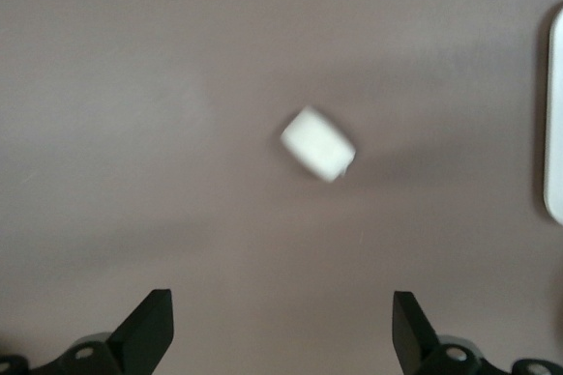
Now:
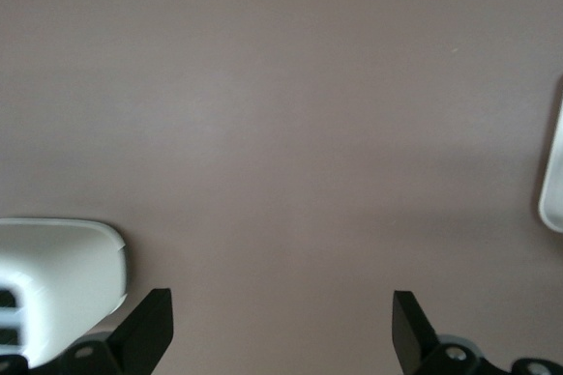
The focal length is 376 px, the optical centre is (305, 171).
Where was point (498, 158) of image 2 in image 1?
[480, 147]
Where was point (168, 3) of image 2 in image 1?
out of view
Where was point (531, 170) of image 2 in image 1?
[525, 155]
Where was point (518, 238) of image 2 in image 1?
[521, 245]
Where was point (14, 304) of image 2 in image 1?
out of view
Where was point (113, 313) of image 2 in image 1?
out of view
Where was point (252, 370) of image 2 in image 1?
out of view
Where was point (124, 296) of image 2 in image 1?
out of view
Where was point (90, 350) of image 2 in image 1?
on the gripper
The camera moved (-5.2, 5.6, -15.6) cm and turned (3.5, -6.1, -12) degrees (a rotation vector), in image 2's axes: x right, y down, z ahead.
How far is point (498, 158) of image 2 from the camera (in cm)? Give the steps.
In image 1: (480, 147)
Lens distortion: small
Corrected for the turn = (480, 147) rotated by (-3.5, 6.1, 12) degrees = (530, 213)
Shift in y = 213 - 158 = 55 px
Pixels from centre = 213 - 171 = 42 px
Depth = (focal length * move down - pixels from centre * move ahead) / shift = (376 * 5.6 - 42 * (-15.6)) / 55 = (2105.6 - (-655.2)) / 55 = 2760.8 / 55 = 50.2 cm
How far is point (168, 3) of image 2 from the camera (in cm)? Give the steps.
In image 1: out of view, so can't triangulate
Estimated depth: about 50.0 cm
